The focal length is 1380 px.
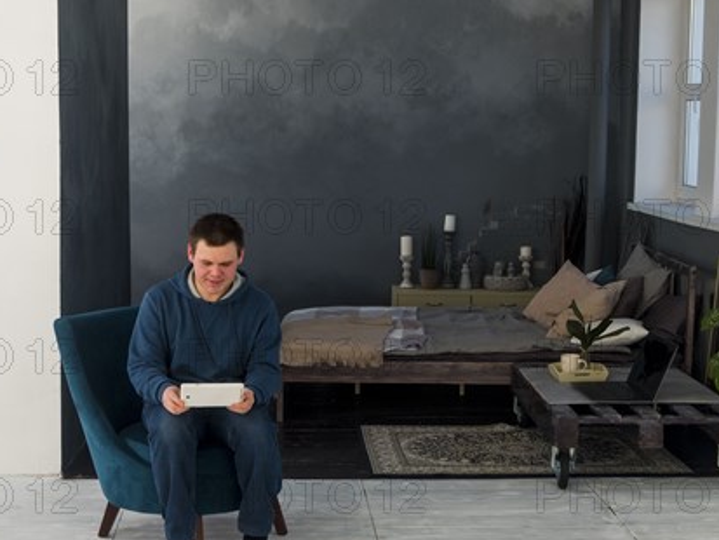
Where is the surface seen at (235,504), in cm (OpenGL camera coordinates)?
(-44, -84, -496)

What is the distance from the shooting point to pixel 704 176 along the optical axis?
8007 mm

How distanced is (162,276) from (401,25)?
255 cm

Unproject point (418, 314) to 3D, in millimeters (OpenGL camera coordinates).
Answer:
(367, -275, -8548)

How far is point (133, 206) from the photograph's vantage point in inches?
401

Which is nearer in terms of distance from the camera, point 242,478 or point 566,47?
point 242,478

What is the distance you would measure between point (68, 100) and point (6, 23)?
419 millimetres

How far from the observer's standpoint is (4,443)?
601cm

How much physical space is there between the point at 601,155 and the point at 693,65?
121 cm

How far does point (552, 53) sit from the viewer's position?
9.96m

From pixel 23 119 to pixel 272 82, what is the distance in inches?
168

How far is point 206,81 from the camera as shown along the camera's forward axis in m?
10.0

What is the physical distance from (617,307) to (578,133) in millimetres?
2502

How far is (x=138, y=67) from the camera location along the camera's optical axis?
32.9 feet

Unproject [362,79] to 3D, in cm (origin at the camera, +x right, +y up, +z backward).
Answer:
(3, 138, -996)

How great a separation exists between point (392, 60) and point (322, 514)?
16.5 feet

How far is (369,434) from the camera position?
22.9 ft

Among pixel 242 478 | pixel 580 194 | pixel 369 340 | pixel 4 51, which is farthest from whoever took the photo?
pixel 580 194

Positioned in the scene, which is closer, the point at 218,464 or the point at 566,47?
the point at 218,464

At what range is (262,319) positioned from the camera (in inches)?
197

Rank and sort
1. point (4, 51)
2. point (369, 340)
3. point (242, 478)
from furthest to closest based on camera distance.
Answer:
point (369, 340)
point (4, 51)
point (242, 478)

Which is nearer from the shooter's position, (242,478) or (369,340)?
(242,478)

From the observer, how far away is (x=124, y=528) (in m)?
5.37
